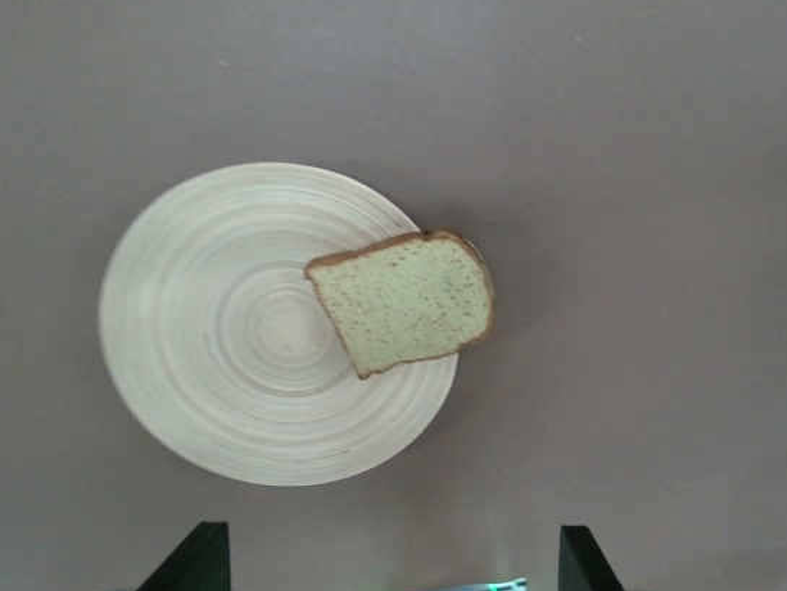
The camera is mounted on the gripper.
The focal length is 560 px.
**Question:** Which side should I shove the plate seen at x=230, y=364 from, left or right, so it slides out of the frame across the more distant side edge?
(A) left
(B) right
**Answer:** A

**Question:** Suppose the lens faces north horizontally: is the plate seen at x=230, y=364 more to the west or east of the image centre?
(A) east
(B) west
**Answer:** B

